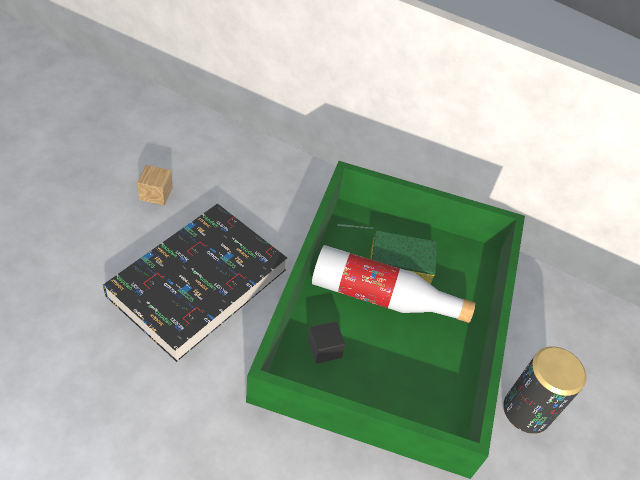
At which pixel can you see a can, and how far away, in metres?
[544,389], 0.812 metres

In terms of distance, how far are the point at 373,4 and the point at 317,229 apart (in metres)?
0.42

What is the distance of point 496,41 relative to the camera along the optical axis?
107.2cm

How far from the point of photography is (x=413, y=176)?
1354mm

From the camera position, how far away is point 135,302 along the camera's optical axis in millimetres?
923

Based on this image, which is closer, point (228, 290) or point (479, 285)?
point (228, 290)

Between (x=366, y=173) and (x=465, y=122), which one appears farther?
(x=465, y=122)

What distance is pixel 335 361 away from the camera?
3.054ft

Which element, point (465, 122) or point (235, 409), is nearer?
point (235, 409)

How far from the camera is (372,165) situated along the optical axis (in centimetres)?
138.9

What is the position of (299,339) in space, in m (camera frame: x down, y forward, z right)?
(0.139, 0.947, -0.029)

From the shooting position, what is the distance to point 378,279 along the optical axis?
0.95 metres

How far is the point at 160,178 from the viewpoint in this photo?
105.6cm

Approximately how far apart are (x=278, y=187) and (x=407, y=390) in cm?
40.4

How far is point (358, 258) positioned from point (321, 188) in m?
0.20

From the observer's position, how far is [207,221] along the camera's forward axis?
1025 millimetres

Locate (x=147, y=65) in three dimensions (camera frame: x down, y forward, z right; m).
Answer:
(-0.391, 1.523, -0.387)

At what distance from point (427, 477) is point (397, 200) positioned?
43.0cm

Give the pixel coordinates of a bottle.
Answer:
(385, 285)
